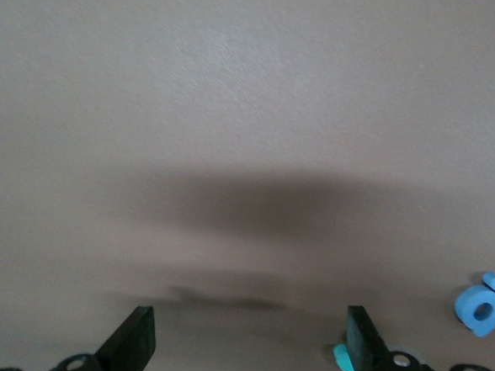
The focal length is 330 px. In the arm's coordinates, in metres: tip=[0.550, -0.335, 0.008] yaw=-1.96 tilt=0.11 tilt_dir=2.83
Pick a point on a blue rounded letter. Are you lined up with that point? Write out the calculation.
Blue rounded letter: at (485, 302)
Where the gripper would land: (253, 294)
Offset right in the image ≈ 0.127 m
Offset up in the image ≈ -0.005 m
Image right, in the arm's axes = (cos(yaw), sin(yaw)) = (cos(-1.96), sin(-1.96)) = (-0.379, -0.925)
Image up, in the arm's axes = (-sin(yaw), cos(yaw)) = (0.925, -0.379)
Move = offset right · image right + offset up · image up = 0.127 · (-0.379, -0.925) + (-0.005) · (0.925, -0.379) = (-0.053, -0.116) m
Target = tip + move = (0.550, -0.335) + (-0.053, -0.116) = (0.497, -0.451) m
Distance to move = √((-0.053)² + (-0.116)²) = 0.128 m
Lined up (within 0.02 m)? 0.128 ≥ 0.02, so no
